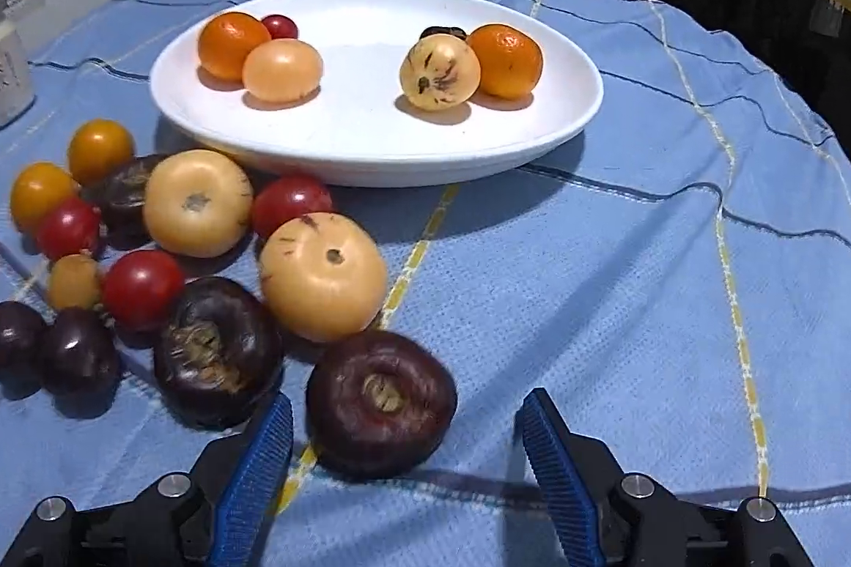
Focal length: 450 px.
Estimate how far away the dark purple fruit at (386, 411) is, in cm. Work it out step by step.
True size ≈ 4.0 cm
Edge pixels: (308, 378), (443, 436)
Apparent size = √((443 - 308)² + (436 - 378)²) = 147 px
Depth = focal length · true size / apparent size = 450 · 4.0 / 147 = 12.2 cm
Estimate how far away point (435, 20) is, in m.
0.304
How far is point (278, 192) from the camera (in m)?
0.155
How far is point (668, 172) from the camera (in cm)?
22.0
